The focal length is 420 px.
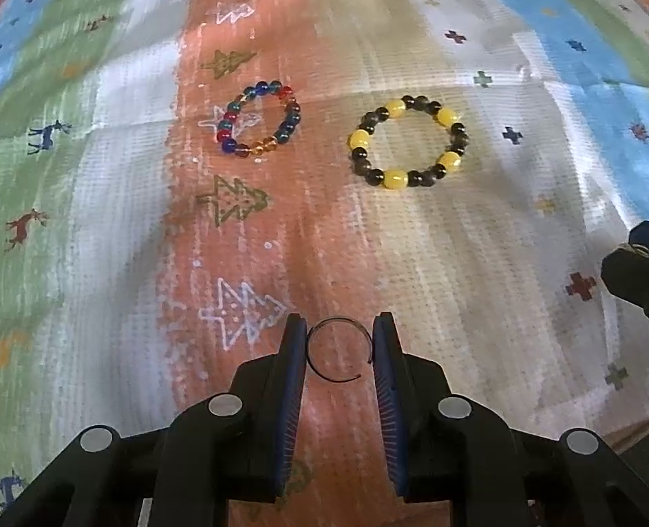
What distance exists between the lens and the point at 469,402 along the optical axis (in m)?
0.079

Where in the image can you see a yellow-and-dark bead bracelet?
(407,146)

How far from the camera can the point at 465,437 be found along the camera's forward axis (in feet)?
0.230

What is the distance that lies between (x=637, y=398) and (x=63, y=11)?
0.601m

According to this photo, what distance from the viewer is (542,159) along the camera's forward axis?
0.837ft

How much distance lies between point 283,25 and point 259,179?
0.167 m

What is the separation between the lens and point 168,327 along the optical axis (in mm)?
199

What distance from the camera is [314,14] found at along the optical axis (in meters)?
0.323

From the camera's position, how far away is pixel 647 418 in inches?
6.81

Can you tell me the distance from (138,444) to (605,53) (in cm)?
48.2

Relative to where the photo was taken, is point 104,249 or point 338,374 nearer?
point 338,374

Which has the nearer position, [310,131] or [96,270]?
[96,270]

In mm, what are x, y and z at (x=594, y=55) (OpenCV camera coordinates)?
(268, -201, 319)

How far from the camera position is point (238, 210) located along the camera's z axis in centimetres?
23.4

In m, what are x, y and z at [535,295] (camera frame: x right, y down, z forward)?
(0.117, 0.020, 0.215)

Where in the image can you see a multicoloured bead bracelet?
[258, 120]

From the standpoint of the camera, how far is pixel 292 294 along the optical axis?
0.213 m

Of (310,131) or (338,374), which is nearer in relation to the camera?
(338,374)

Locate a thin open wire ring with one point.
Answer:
(338,322)

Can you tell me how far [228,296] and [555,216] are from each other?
0.200 m
